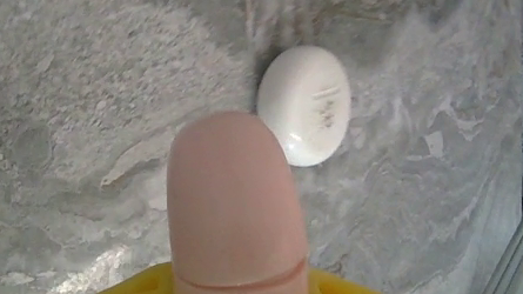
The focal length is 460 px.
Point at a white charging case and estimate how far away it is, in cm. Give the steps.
Location: (304, 87)
Edges: (303, 46), (303, 166)
Span in pixels = 166 - 46 = 120 px
Physical span: about 4.8 cm
Depth = focal length * physical span / span in pixels = 460 * 4.8 / 120 = 18.4 cm
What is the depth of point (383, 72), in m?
0.262
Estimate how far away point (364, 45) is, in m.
0.245
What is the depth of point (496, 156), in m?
0.440
